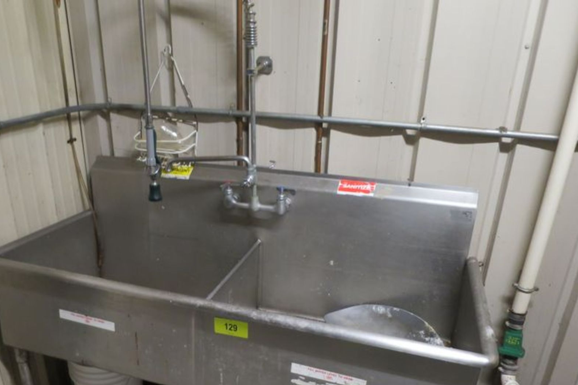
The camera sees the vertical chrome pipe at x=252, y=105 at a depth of 1.96 metres.
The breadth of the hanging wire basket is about 0.22 metres.
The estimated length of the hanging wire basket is 0.42 metres.
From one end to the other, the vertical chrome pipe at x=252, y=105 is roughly 0.39 metres.
